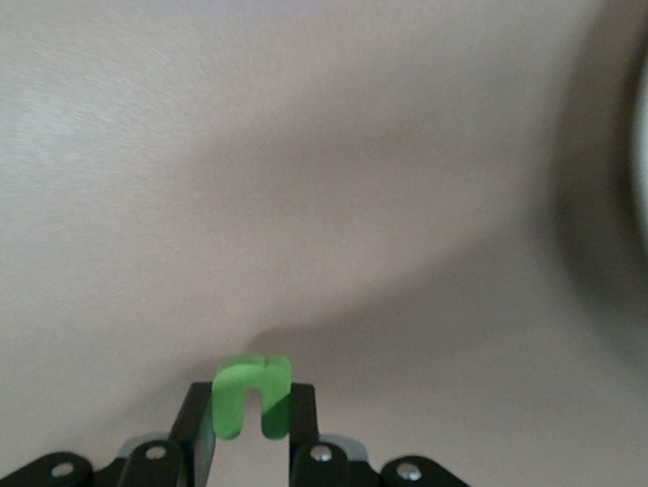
Tell me the distance from the viewpoint to pixel column 152, row 390. In cm, please. A rough figure will do.
Answer:
Maybe 19cm.
What is the distance between the camera and pixel column 226, row 296 (cm)? A rough figure will do.
Answer:
18cm.
Please tell me the depth of pixel column 12, row 298 as seen from the camera. In cm, please. A rough figure will do.
Answer:
It's about 17cm away.
Compute the depth of pixel column 127, row 23 in camera coordinates. In cm, please. A rough figure will do.
Answer:
It's about 16cm away.
distance camera pixel column 208, row 1
In cm, please. A rough figure will do.
Answer:
Somewhere near 16cm.
Say how far pixel column 12, row 298 is from pixel column 208, row 1. In cm, please. A rough figure will do.
Answer:
It's about 12cm.
Pixel column 556, row 180 is how far from pixel column 304, row 123 (cm)? A rough figure will do.
Answer:
Around 9cm.
What's the distance to pixel column 556, row 180 from the camera position (cm)? A rough figure will do.
Answer:
It's roughly 18cm from the lens.
